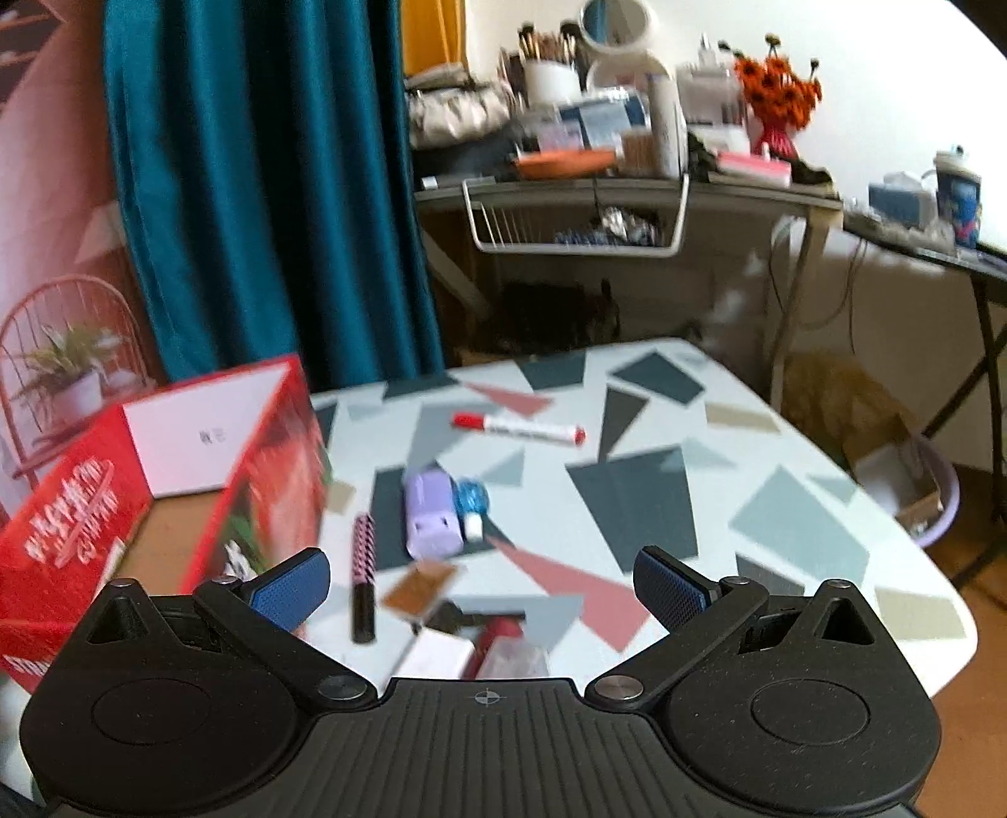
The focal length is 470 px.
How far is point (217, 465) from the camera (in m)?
0.445
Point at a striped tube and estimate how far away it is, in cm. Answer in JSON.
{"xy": [363, 576], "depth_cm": 33.4}
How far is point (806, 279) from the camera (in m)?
0.626
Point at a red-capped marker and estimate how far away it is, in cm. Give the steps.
Pixel: (519, 429)
Edge pixels: (451, 420), (586, 437)
Apparent size = √((586 - 451)² + (437 - 420)²) = 136 px
Real size ≈ 15.3 cm
Distance from the camera = focal length · real size / apparent size = 470 · 15.3 / 136 = 52.9 cm
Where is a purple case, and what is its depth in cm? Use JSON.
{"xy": [429, 513], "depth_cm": 37.7}
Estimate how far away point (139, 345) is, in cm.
100.6
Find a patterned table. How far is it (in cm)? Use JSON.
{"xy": [787, 503], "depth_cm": 35.4}
